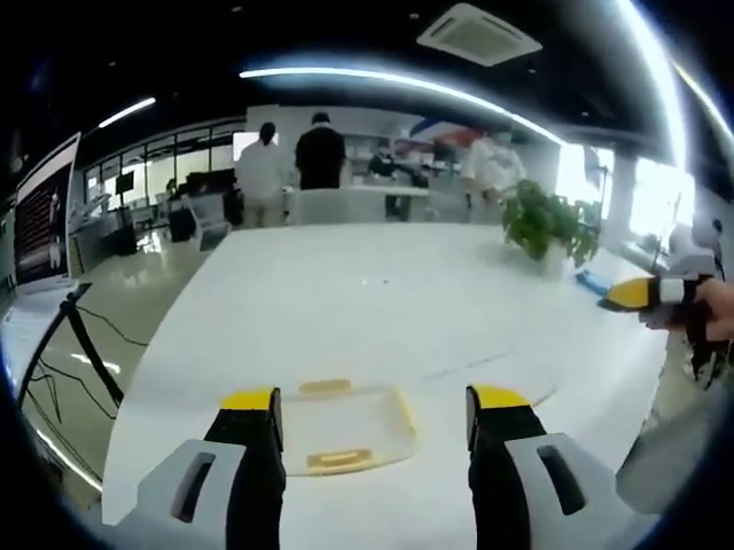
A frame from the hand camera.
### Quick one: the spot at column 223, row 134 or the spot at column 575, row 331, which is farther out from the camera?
The spot at column 223, row 134

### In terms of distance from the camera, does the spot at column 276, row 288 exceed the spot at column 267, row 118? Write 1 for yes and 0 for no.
0

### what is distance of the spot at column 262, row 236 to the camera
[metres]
0.89 m

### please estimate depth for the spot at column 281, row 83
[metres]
2.65 m

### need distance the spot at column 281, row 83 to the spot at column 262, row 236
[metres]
3.45 m

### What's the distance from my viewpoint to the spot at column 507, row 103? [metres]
2.76 m

